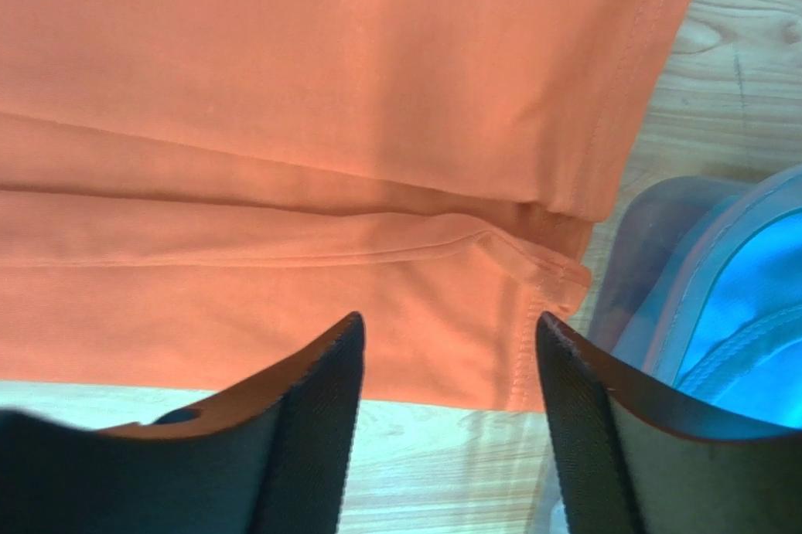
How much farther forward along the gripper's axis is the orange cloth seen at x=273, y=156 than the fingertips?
6.0 centimeters.
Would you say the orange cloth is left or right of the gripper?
Left.
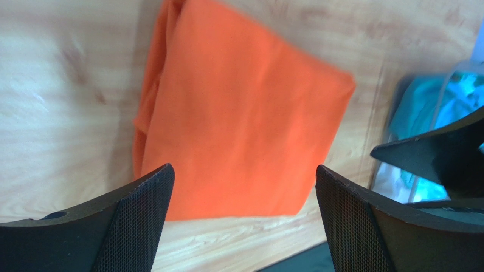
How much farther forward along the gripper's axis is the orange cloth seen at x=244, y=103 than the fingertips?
9.4 centimeters.
